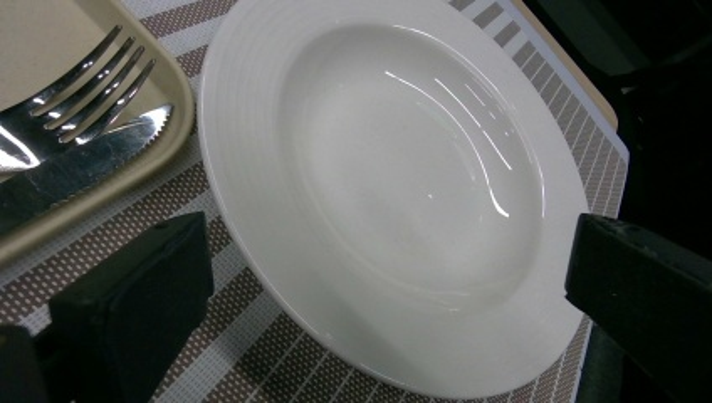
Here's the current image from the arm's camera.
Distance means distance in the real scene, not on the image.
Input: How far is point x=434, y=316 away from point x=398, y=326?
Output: Somewhere around 2.1 centimeters.
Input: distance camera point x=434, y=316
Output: Somewhere near 14.5 centimeters.
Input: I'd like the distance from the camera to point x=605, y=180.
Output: Depth: 30.7 centimeters.
